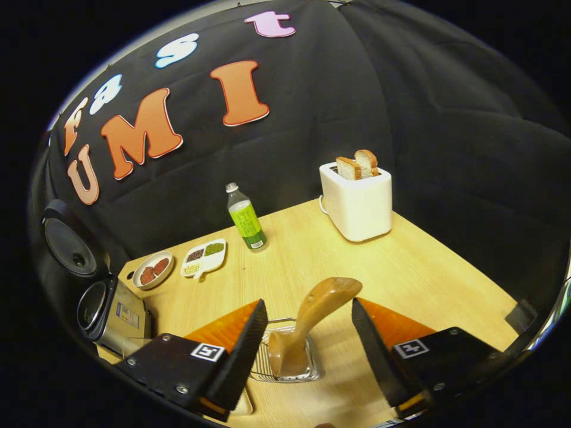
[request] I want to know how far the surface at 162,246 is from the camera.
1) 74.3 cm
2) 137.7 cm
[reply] 1
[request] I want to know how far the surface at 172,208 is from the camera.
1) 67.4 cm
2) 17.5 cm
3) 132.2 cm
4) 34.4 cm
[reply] 1
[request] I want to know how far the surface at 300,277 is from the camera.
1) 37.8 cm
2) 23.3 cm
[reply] 1
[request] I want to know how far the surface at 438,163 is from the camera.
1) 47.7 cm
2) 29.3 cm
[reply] 1
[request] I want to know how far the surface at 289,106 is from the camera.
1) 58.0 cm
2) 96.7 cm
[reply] 1
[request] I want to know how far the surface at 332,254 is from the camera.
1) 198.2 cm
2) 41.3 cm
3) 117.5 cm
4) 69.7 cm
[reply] 2
